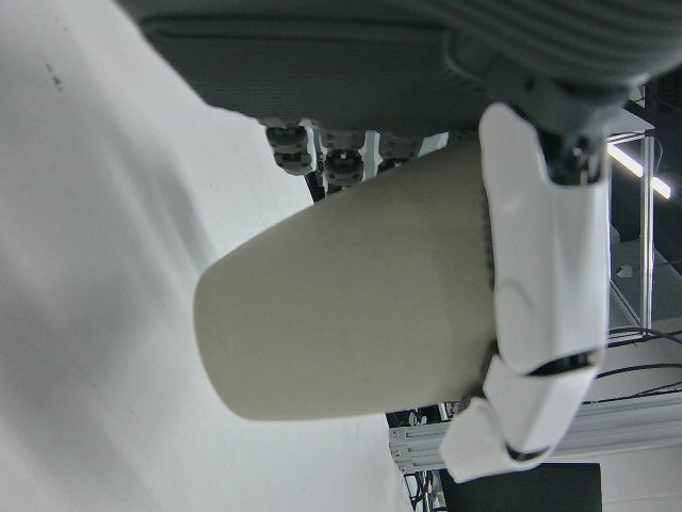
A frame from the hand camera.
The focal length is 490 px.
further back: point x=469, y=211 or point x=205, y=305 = point x=205, y=305
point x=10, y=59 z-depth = 0.176 m
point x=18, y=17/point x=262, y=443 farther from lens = point x=262, y=443
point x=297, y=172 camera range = 0.185 m
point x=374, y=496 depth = 0.563 m
